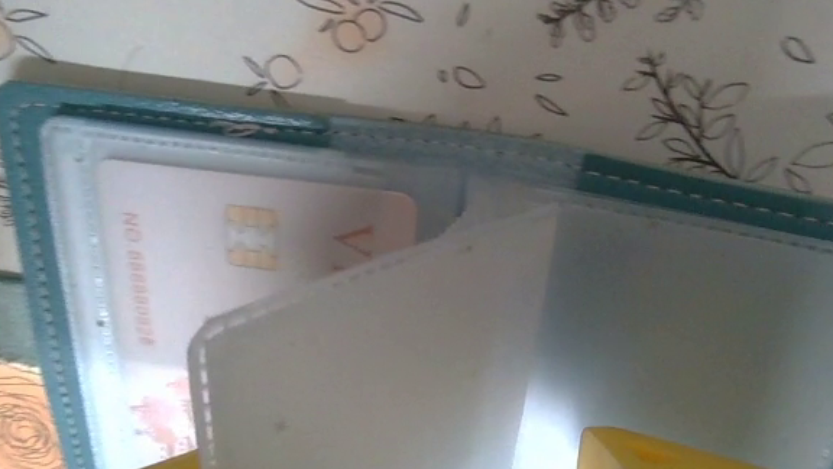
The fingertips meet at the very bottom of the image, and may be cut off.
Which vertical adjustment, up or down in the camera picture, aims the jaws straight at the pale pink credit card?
Up
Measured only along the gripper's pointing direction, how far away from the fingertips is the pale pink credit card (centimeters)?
Approximately 2.5 cm
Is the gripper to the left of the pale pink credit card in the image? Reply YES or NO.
NO
